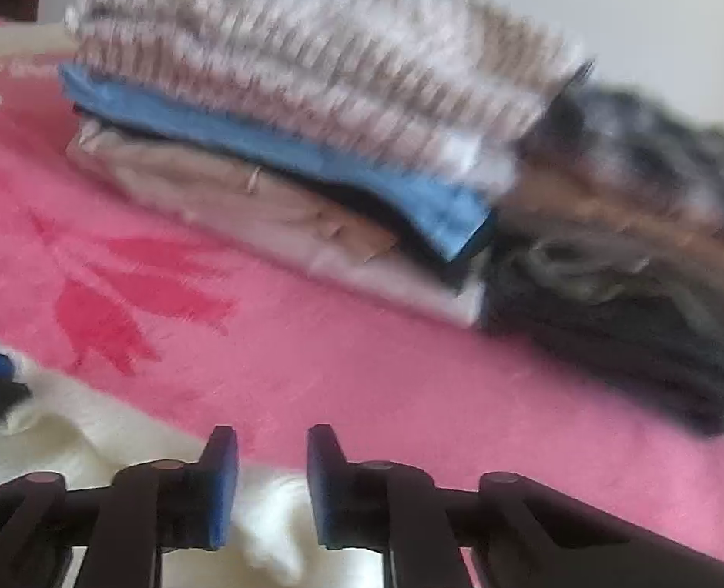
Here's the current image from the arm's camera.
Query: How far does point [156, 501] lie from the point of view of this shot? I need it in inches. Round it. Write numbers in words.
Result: three inches
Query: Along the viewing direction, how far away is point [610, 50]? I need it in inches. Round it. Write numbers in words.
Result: forty-two inches
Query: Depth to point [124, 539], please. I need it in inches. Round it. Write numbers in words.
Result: three inches
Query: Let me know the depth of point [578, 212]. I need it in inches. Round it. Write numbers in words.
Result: twelve inches
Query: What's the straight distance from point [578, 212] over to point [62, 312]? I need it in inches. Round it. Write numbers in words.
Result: eleven inches
